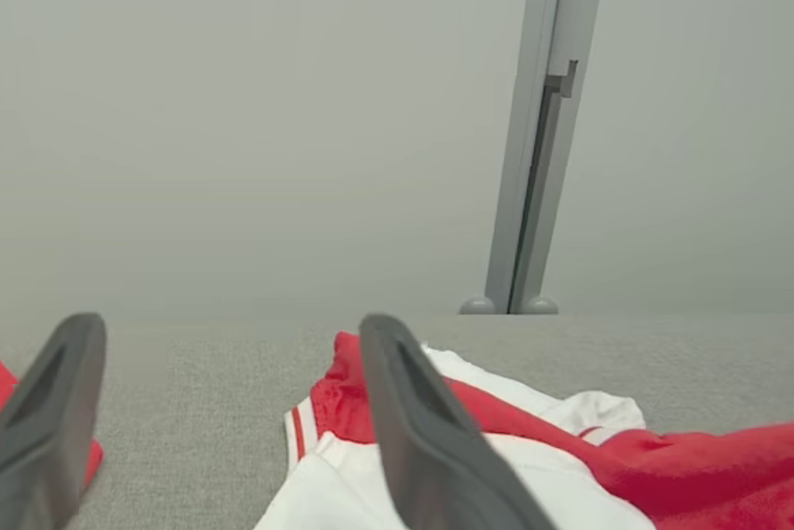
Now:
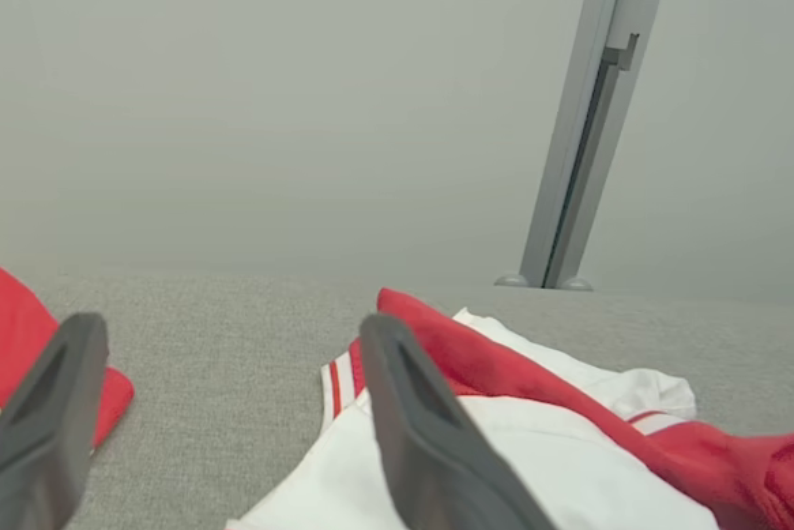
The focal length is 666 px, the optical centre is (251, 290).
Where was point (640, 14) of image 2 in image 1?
[577, 40]
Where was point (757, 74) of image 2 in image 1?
[693, 92]
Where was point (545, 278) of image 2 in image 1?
[510, 300]
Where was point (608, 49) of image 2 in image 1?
[549, 77]
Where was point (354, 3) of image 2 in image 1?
[303, 48]
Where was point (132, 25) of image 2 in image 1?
[89, 81]
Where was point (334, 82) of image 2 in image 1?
[289, 124]
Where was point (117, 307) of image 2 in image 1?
hidden
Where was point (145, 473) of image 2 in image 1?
out of view
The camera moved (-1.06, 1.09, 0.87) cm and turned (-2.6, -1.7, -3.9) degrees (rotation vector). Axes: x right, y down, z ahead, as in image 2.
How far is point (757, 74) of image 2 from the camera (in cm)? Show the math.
Same point in image 1: (693, 92)
Lens distortion: too large to triangulate
Estimated depth ≈ 62.0 cm
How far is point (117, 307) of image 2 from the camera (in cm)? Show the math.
Same point in image 1: hidden, so can't triangulate
Estimated depth ≈ 39.9 cm
